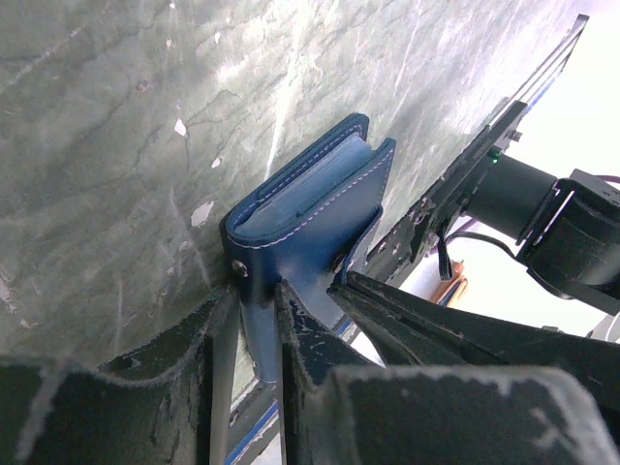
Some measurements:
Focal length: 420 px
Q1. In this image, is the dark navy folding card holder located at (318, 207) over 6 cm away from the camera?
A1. yes

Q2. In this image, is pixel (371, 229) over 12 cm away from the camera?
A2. yes

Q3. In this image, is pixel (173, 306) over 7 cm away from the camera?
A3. yes

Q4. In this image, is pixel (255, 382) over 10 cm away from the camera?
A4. yes

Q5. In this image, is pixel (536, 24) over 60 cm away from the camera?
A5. no

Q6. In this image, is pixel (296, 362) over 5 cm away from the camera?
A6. yes

